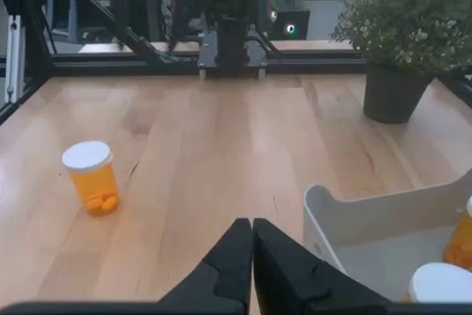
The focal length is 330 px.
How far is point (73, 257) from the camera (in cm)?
30.2
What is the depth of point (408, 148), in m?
0.42
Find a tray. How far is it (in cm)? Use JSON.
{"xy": [377, 236], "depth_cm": 30.7}
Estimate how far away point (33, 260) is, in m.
0.30
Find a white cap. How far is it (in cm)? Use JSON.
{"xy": [443, 283], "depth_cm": 19.6}
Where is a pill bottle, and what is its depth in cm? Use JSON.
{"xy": [87, 158], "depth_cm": 31.6}
